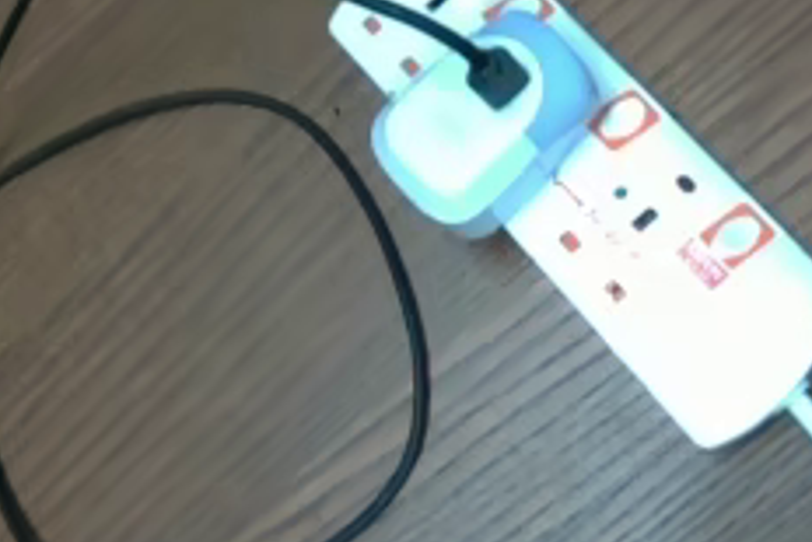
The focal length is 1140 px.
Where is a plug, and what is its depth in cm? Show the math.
Position in the image: (474, 131)
Edges: (411, 197), (564, 44)
Span in pixels = √((564 - 411)² + (197 - 44)²) = 216 px
Actual span ≈ 6.6 cm
Distance = focal length · actual span / span in pixels = 1140 · 6.6 / 216 = 34.8 cm
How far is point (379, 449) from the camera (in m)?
0.41
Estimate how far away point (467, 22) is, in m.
0.39
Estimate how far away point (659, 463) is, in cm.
37.8
